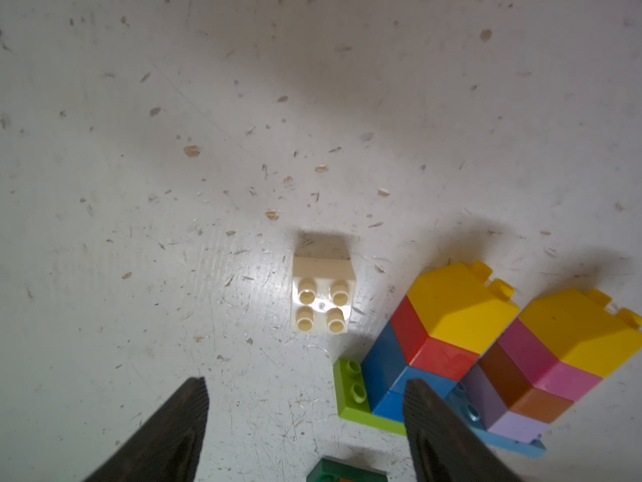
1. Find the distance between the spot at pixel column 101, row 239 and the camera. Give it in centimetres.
It's about 13 cm away.
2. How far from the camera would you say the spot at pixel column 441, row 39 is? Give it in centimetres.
Somewhere near 11 cm.
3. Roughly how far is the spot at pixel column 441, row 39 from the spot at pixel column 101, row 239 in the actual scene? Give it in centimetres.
I'd say 18 cm.
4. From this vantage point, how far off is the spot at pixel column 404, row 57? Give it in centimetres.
11 cm, roughly.
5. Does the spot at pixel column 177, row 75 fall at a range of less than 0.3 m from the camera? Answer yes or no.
yes
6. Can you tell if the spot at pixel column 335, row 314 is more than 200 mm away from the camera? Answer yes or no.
no
